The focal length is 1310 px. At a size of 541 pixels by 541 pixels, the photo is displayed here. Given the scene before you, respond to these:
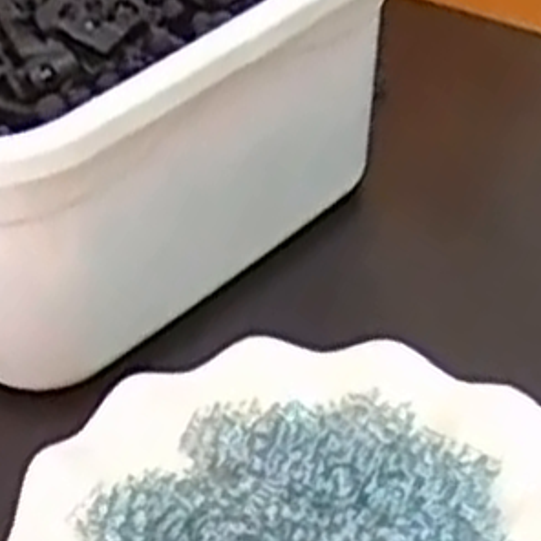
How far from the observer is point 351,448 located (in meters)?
0.436

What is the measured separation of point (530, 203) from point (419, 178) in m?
0.048

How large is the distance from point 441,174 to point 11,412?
21.4 cm

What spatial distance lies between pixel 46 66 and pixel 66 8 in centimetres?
3.3

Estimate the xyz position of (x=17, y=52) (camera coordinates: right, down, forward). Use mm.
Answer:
(-96, -82, 499)

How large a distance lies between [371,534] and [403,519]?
0.038 ft

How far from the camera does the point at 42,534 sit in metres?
0.412

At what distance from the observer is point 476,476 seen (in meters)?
0.427

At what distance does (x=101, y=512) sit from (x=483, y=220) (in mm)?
226

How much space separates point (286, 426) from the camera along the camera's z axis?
17.49 inches

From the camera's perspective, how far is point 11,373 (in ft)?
1.620

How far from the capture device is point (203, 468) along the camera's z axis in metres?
0.438

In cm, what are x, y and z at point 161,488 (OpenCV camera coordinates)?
(-3.6, 7.2, 42.7)

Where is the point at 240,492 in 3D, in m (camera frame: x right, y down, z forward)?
(-0.010, 0.072, 0.423)

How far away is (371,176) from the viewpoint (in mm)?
590

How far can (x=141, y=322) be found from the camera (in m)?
0.520

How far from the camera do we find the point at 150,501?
1.382 feet

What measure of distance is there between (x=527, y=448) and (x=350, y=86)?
18.0cm
